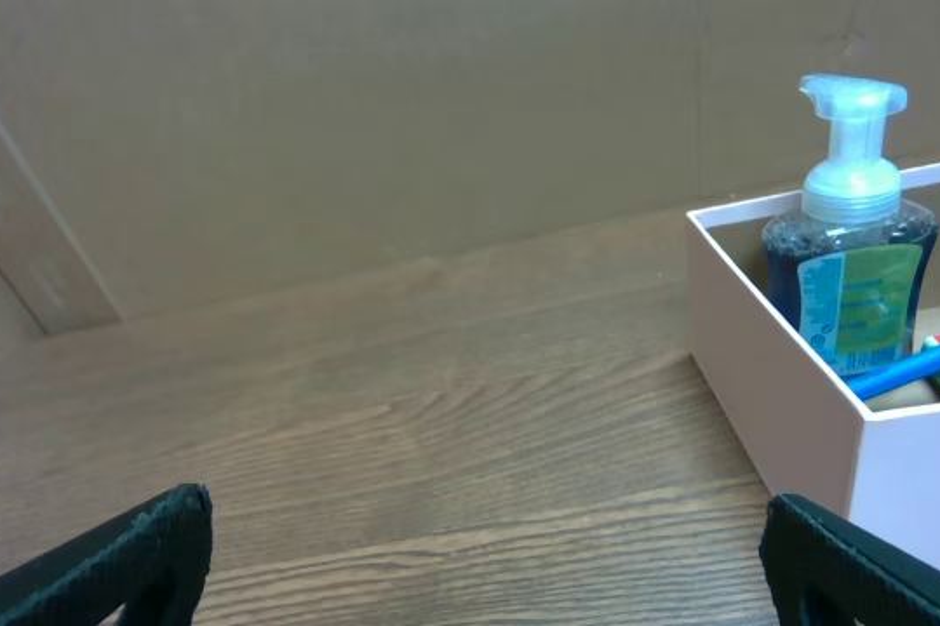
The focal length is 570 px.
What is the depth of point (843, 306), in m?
0.293
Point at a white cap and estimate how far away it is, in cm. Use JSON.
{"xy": [855, 183], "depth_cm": 26.8}
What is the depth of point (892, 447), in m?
0.182
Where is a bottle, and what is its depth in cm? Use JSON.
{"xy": [846, 244], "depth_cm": 27.6}
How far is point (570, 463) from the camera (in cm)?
32.4
